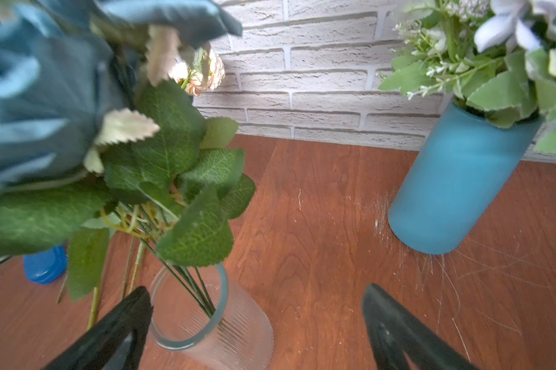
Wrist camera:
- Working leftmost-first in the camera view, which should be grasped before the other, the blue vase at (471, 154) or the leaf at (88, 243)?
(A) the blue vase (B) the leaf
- B
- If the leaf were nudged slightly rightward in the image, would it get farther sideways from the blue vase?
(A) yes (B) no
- B
